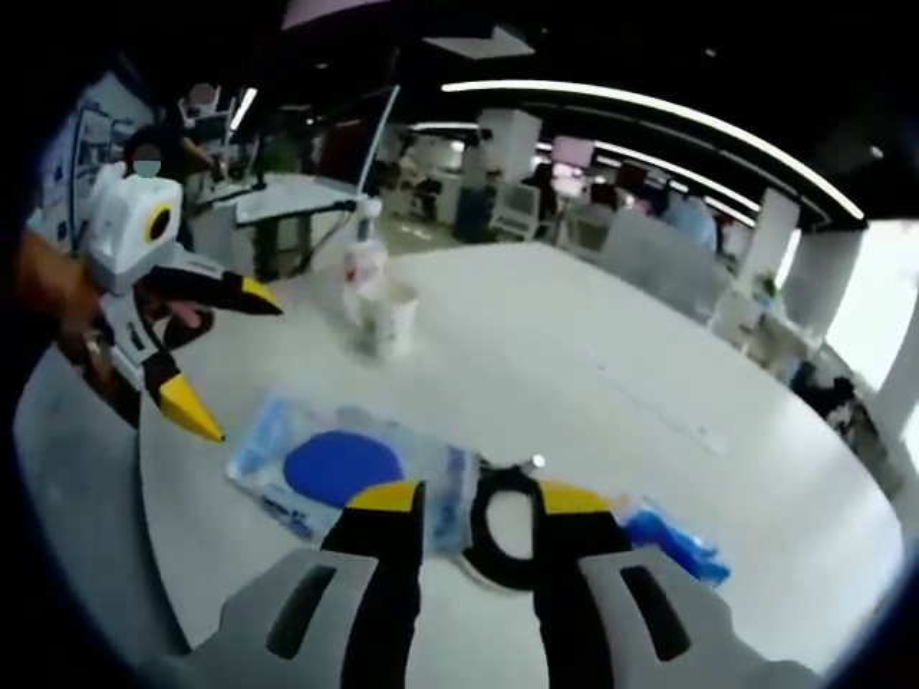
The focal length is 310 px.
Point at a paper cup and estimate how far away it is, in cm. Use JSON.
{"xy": [388, 336], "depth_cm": 34.8}
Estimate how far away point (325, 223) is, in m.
1.529
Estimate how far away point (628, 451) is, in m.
0.309
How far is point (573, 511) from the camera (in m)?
0.079
